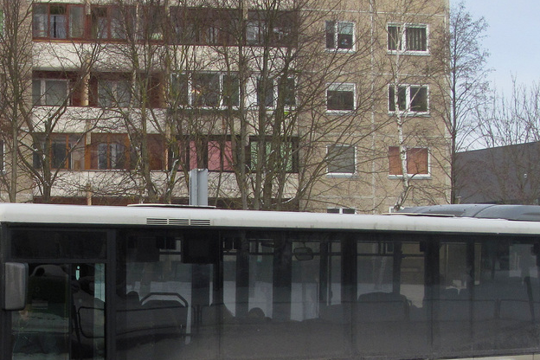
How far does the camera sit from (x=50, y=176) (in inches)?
1287

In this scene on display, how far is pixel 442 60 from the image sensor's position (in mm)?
42657

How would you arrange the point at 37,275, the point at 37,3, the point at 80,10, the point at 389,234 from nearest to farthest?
the point at 37,275
the point at 389,234
the point at 37,3
the point at 80,10

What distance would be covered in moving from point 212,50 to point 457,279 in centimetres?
2212

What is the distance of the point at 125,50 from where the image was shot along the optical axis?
34310 mm

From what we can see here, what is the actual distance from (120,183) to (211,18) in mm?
5965

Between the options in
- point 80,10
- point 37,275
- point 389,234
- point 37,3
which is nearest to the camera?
point 37,275

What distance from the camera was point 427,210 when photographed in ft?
50.5

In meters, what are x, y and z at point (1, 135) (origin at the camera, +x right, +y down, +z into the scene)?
(-7.99, -1.33, 31.88)

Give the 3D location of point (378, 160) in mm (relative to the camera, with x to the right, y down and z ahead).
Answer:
(4476, -807, 45677)

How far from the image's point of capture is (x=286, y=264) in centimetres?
1163

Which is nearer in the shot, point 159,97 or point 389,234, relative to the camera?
point 389,234

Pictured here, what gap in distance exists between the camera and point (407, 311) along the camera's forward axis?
1290 cm

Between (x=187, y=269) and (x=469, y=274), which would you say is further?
(x=469, y=274)

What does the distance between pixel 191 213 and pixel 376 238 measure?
269 cm

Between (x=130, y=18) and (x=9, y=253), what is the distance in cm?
2572

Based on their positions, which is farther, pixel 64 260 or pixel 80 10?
pixel 80 10

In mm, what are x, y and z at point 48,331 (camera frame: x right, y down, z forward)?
(-1965, 1341, 9531)

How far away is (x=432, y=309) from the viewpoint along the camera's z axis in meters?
13.2

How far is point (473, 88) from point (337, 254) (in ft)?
118

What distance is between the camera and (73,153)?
1731 inches

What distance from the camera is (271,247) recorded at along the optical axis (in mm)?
11511

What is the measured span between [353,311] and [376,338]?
1.71ft
